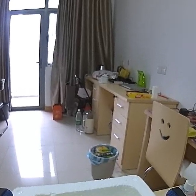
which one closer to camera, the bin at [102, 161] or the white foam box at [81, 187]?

the white foam box

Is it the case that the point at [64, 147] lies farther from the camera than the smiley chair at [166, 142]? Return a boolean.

true

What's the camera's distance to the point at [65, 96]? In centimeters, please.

323.8 cm

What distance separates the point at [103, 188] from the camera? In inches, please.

8.5 in

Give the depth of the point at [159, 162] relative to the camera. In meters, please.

1.045 m

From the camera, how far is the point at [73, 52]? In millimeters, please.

3351 mm

